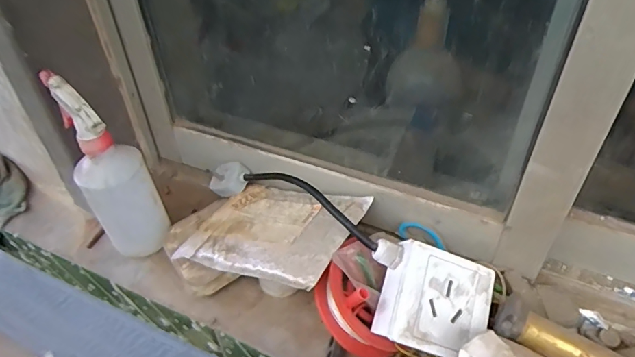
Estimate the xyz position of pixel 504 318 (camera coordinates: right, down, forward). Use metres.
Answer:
(0.157, 0.117, 0.378)

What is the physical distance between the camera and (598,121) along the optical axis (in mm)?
337

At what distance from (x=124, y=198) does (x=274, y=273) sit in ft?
0.62

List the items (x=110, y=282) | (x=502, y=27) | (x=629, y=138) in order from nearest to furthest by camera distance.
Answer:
1. (x=502, y=27)
2. (x=629, y=138)
3. (x=110, y=282)

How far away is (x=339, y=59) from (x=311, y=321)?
0.27m

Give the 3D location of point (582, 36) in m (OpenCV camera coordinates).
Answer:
(0.184, -0.098, 0.309)

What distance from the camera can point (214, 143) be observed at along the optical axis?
0.58 meters

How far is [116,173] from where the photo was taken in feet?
1.51

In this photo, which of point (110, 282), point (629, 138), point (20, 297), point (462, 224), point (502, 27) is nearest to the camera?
point (502, 27)

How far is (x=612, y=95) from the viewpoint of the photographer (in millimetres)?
322

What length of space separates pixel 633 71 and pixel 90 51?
20.96 inches

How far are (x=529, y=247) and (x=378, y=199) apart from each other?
0.514 feet

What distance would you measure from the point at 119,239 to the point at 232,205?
130 mm

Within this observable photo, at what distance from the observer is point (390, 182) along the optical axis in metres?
0.49

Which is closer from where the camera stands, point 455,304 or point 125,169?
point 455,304

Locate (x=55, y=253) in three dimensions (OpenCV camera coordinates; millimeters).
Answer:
(-332, 94, 573)

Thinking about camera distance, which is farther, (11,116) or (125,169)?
(11,116)

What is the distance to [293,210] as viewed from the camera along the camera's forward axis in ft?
1.63

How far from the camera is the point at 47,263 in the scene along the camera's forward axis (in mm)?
600

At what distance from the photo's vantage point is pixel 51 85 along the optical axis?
1.443 feet

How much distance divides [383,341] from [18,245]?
0.49 meters

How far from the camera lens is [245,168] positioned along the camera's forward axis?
1.824 ft
